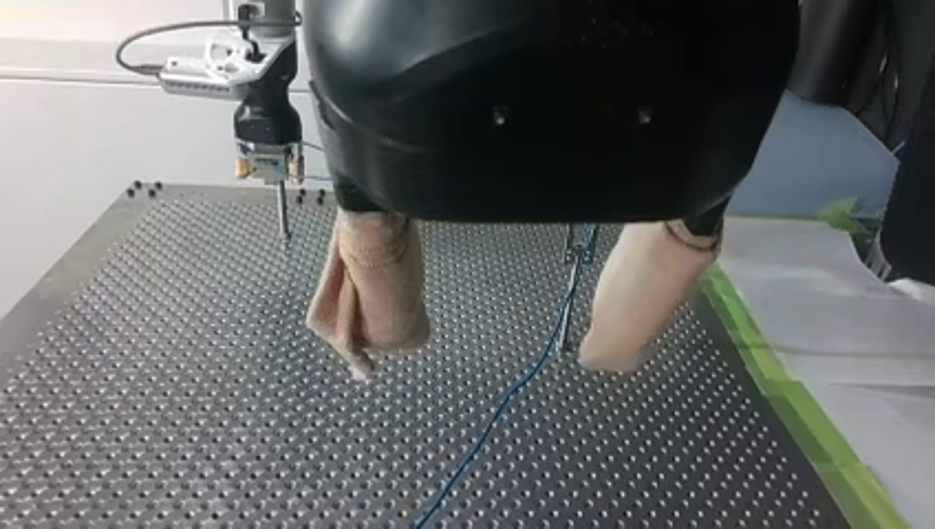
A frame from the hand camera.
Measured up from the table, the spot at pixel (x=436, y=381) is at zero centimetres.
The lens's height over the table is forty-three centimetres.
